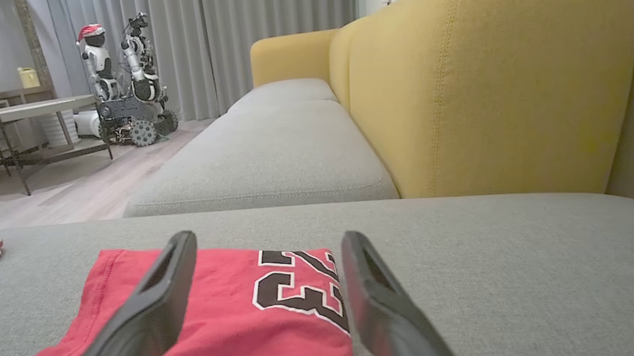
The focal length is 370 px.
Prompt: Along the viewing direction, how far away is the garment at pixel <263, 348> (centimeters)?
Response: 21.7 cm

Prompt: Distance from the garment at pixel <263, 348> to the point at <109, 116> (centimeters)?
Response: 334.5 cm

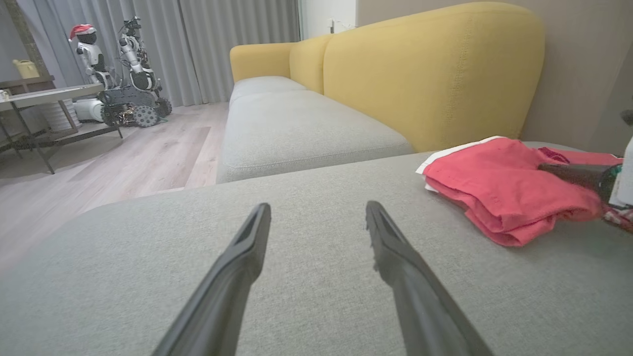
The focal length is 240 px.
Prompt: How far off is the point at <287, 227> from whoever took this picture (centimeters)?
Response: 30.0 cm

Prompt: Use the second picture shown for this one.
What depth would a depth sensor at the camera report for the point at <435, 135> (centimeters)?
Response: 68.5 cm

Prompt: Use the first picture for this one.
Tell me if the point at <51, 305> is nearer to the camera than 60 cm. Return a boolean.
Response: true

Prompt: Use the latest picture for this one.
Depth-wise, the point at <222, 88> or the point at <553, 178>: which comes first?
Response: the point at <553, 178>

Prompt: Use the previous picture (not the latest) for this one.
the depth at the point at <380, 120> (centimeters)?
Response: 96.0 cm

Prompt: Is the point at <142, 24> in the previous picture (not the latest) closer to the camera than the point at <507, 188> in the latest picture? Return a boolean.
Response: false

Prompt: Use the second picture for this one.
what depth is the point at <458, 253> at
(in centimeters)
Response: 25.0 cm

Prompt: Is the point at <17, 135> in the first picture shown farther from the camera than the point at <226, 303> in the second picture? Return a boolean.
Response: true

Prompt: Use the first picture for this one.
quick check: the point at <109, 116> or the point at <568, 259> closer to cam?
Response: the point at <568, 259>

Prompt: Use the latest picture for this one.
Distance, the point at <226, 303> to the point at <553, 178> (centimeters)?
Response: 35.9 cm

